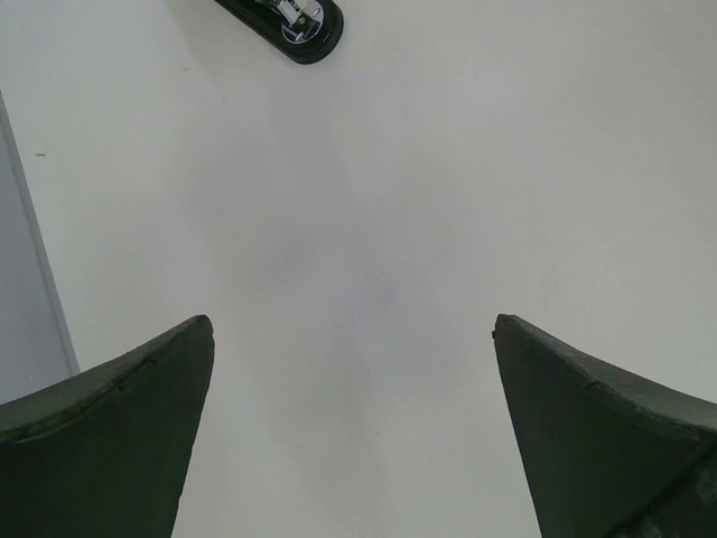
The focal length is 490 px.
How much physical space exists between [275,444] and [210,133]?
7.98 inches

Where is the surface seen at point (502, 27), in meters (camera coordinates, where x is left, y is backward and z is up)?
(-0.075, -0.253, 0.127)

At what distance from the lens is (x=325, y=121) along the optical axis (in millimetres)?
288

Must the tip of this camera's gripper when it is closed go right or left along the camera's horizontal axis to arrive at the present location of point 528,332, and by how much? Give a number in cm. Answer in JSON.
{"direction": "right", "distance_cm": 4.5}

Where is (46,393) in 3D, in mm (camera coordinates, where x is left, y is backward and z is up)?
(58, -88, -23)

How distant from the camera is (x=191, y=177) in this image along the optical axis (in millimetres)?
325

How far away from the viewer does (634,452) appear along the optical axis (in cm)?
7.5

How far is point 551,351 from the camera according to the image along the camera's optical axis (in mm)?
109

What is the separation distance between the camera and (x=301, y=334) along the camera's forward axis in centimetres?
27.4

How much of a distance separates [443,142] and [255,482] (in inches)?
8.47

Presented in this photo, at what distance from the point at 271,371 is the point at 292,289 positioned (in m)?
0.05

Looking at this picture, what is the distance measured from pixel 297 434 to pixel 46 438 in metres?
0.21

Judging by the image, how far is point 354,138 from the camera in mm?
279

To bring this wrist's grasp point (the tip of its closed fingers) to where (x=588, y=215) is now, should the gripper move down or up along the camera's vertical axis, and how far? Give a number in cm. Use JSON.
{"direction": "up", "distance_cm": 4.3}

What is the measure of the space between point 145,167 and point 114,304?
99 mm

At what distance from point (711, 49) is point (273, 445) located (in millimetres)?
290

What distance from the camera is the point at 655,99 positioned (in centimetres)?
21.8

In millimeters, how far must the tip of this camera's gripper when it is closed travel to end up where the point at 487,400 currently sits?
111

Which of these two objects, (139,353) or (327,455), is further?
(327,455)

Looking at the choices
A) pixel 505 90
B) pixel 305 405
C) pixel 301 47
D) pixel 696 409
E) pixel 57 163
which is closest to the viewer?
pixel 696 409

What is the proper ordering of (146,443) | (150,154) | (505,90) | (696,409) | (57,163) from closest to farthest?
(696,409) < (146,443) < (505,90) < (150,154) < (57,163)

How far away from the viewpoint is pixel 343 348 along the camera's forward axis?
26.3cm

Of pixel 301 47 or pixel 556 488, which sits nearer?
pixel 556 488

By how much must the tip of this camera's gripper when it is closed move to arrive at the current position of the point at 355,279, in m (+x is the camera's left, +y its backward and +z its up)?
(0.000, -0.117, 0.013)

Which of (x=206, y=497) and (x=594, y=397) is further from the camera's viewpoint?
(x=206, y=497)

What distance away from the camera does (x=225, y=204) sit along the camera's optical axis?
0.31m

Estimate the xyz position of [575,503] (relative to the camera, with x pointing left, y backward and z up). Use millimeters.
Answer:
(-43, -96, -47)
